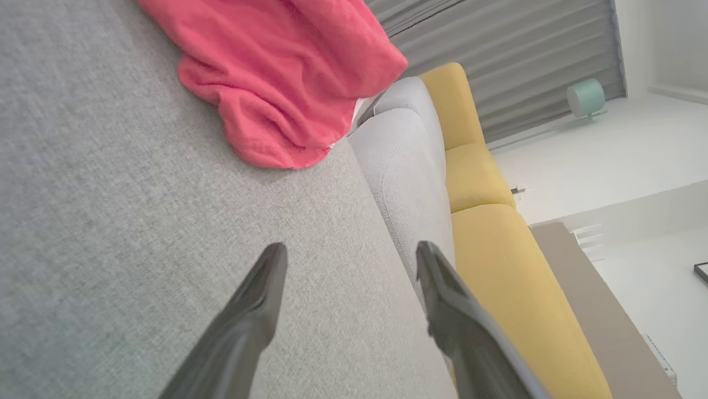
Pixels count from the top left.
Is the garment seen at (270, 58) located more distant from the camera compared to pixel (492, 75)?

No

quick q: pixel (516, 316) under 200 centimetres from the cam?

Yes

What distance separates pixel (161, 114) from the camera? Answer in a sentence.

I'd say 15.4 centimetres.

